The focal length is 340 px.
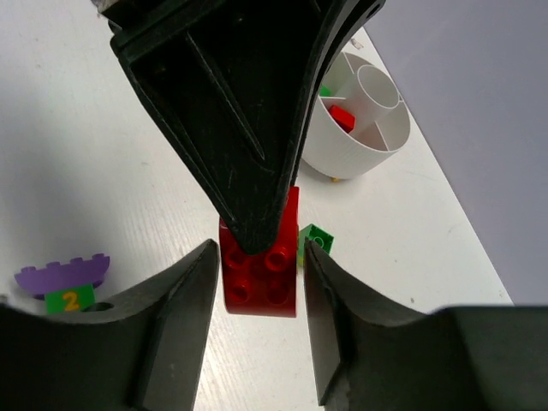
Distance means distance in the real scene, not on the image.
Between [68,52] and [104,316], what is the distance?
39.9 centimetres

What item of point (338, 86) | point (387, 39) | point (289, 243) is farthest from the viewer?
point (387, 39)

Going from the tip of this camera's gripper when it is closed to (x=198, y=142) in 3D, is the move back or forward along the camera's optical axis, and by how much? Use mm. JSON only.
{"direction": "back", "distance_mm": 32}

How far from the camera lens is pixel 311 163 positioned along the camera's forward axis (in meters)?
0.426

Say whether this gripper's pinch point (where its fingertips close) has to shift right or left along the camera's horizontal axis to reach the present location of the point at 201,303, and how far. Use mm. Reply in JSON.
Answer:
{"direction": "left", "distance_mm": 19}

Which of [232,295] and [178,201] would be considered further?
[178,201]

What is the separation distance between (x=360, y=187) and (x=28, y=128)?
39.6 cm

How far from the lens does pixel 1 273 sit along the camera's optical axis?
262 mm

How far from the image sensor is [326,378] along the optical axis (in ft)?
0.276

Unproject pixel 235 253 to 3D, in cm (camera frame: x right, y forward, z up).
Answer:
(-1.6, 13.8, -1.8)

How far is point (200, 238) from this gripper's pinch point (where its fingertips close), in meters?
0.210

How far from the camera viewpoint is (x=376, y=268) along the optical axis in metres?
0.440

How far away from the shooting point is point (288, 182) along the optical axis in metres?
0.119

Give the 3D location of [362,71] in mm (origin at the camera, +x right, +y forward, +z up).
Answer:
(104, 394, 164)

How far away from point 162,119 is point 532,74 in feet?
1.824

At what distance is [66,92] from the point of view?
0.342m

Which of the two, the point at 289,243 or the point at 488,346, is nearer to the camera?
the point at 488,346

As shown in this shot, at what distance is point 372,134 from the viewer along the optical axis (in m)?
0.403

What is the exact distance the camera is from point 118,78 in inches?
14.77

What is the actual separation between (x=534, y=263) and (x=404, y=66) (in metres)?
0.398

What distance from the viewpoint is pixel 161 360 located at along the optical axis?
0.078 metres

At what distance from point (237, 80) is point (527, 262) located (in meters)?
0.590

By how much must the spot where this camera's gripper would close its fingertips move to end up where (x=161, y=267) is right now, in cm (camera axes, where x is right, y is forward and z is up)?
(-10.1, 16.9, -3.8)

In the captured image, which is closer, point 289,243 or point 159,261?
point 289,243

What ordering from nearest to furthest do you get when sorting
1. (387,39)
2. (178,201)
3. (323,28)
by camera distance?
(323,28) → (178,201) → (387,39)

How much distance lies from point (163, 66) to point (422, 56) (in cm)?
60.3

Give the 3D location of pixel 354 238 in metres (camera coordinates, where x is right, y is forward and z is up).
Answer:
(0.106, 0.442, -0.037)
